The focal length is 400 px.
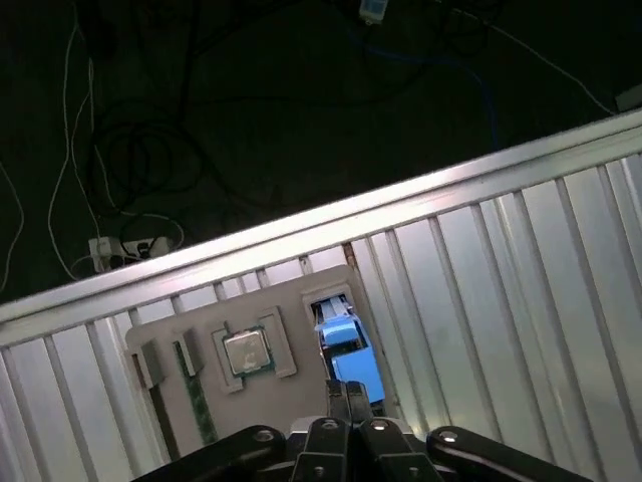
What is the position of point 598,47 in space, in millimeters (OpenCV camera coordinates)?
(849, -608, 1202)

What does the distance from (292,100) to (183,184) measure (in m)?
0.41

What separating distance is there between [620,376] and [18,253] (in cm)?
145.9

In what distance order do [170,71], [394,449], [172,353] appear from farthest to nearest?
1. [170,71]
2. [172,353]
3. [394,449]

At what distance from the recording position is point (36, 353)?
35.0 centimetres

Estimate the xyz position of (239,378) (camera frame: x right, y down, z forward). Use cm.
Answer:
(-6.9, 11.1, 33.5)

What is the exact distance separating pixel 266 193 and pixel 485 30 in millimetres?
826

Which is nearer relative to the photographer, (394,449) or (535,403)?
(394,449)

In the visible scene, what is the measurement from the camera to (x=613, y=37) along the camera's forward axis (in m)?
1.20

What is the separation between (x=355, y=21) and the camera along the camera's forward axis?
1183mm

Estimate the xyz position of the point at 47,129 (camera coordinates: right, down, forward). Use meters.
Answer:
(-0.829, -0.356, 1.190)

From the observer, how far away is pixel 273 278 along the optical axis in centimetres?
35.0

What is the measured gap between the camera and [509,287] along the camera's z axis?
354 mm

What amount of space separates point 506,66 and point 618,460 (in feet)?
3.80

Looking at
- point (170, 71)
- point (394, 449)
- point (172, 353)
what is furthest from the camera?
point (170, 71)

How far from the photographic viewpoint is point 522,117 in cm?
120.0

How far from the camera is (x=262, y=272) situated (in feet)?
1.16

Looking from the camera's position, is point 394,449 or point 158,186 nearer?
point 394,449

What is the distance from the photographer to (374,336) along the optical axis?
1.152 ft

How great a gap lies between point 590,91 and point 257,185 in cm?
105.8

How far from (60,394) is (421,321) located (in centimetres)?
32.9

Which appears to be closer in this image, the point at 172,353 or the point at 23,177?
the point at 172,353

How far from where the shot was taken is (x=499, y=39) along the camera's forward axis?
1.19 meters
